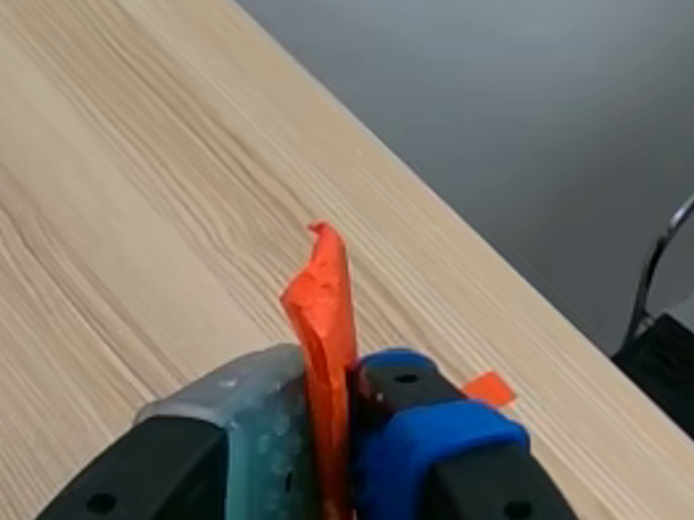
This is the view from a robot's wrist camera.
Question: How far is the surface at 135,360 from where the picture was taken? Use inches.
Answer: roughly 19.1 in

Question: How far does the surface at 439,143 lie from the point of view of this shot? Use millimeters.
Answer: roughly 1040 mm

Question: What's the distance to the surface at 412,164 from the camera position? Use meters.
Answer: roughly 1.059 m

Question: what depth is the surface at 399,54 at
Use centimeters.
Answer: roughly 97.2 cm

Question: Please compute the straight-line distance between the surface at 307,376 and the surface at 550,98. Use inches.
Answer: roughly 35.9 in

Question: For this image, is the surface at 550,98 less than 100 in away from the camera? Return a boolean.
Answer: true

